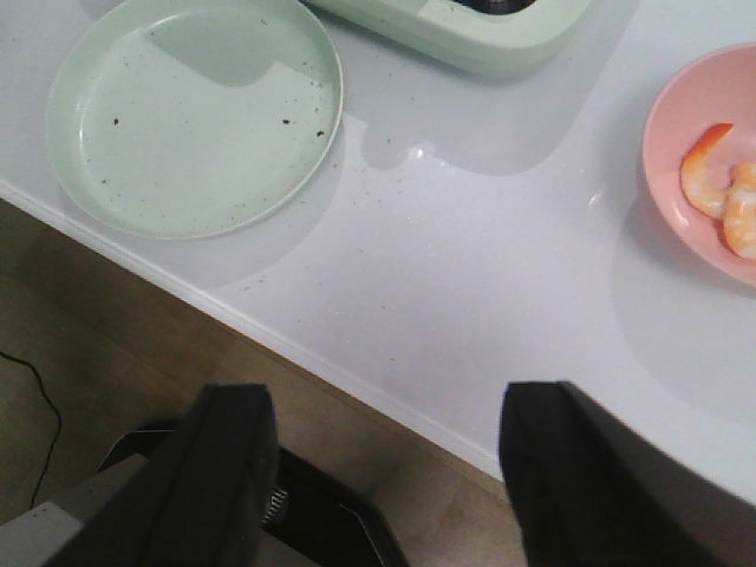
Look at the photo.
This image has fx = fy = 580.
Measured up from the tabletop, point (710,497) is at 9.5in.
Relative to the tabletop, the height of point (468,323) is 0.0in.
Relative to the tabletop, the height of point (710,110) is 1.0in.
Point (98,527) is 9.3in above the tabletop.
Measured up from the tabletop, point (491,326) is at 0.0in.
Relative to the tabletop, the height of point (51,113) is 0.7in.
